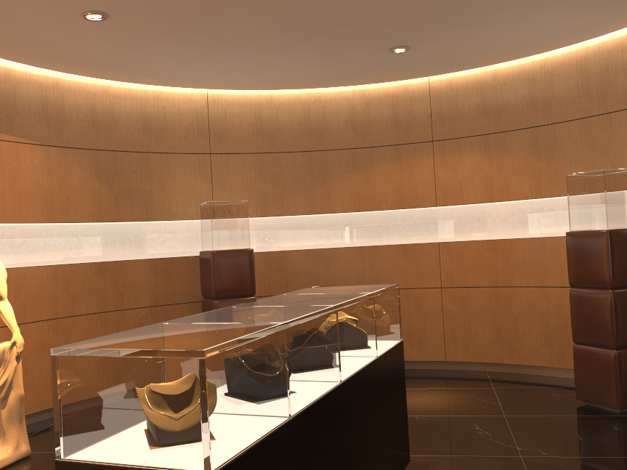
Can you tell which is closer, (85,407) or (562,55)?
(85,407)

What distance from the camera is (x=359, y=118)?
754 cm

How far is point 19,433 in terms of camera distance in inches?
194

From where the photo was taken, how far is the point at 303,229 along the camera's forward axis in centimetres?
755

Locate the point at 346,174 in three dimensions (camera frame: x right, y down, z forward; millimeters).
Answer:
(383, -708, 7559)

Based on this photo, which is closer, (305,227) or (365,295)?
(365,295)

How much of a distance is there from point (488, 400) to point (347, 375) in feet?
10.4

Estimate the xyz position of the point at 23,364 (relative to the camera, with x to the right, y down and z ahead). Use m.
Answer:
(-2.63, 1.18, 5.83)

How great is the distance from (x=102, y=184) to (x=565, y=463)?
194 inches

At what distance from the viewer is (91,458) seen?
2110mm

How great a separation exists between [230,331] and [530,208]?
16.9ft

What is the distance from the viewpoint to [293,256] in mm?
7531

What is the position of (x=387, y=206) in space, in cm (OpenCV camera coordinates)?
(86, -33, 749)

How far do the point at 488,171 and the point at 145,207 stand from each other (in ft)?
12.3

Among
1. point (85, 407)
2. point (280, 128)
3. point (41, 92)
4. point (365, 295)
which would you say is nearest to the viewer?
point (85, 407)

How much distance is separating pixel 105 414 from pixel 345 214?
5633 mm

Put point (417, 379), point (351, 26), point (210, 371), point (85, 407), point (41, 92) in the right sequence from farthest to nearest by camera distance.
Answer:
point (417, 379) → point (41, 92) → point (351, 26) → point (85, 407) → point (210, 371)

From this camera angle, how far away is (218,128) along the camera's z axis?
24.1 ft

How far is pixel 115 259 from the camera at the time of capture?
6668 millimetres

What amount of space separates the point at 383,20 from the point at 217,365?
13.1ft

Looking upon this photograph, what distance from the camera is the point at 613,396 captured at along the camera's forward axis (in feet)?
17.3

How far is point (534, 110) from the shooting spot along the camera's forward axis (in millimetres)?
6719

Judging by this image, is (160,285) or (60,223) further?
(160,285)
